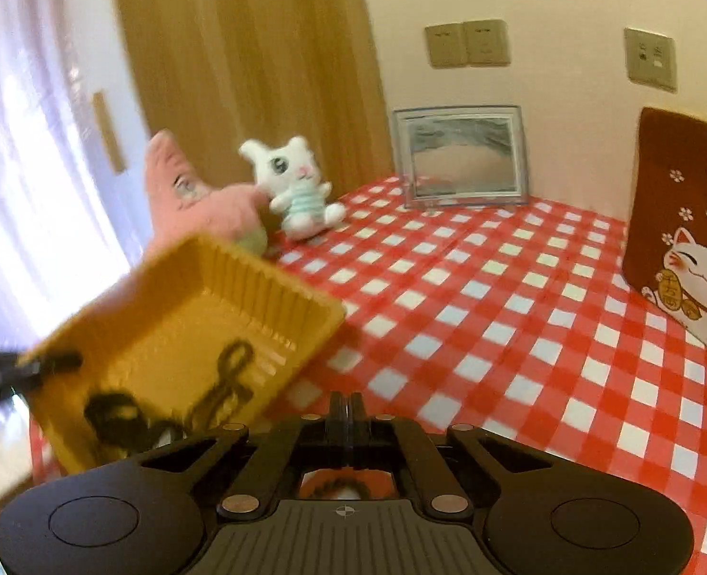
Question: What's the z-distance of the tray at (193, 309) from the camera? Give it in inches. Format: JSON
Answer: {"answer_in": 15.3}

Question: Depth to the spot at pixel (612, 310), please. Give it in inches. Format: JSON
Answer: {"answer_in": 12.6}

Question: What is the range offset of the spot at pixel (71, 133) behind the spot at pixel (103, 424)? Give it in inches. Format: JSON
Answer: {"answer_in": 25.4}

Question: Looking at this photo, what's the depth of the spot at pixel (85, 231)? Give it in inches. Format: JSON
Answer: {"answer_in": 40.9}

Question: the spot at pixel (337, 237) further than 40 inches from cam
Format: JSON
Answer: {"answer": false}

